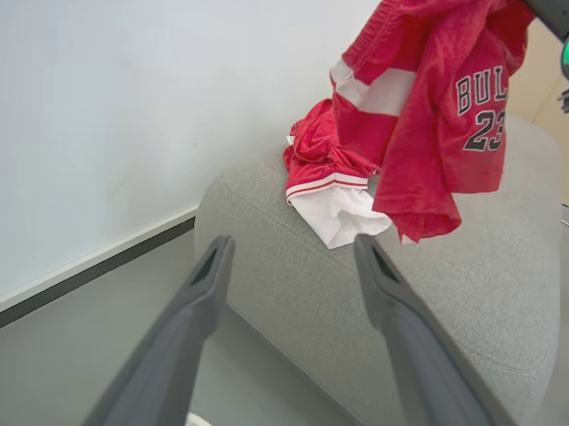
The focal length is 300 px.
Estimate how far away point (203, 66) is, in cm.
62.3
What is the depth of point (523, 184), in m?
0.556
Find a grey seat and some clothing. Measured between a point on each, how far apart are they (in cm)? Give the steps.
Grey seat: pixel (475, 280), depth ≈ 36.8 cm
Clothing: pixel (433, 108), depth ≈ 23.7 cm
Offset in the image plane ≈ 20.4 cm
Depth offset = 36.8 - 23.7 = 13.1 cm
Total distance = √(offset in the image plane² + depth offset²) = √(20.4² + 13.1²) = 24.2 cm
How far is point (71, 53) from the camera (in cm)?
44.0
